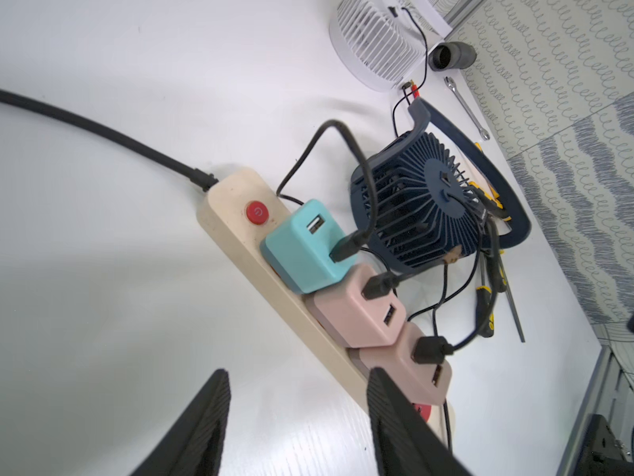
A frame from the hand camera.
Compute the depth of the point at [579, 396] in camera coordinates. Give it in m. Tell me briefly.
Depth: 0.423 m.

Checking: how far is the point at [528, 205] from my camera right now? Give it in m. Tell me briefly.
0.591 m.

Depth-wise, the point at [426, 223] or the point at [511, 175]: which comes first? Tell me briefly.
The point at [426, 223].

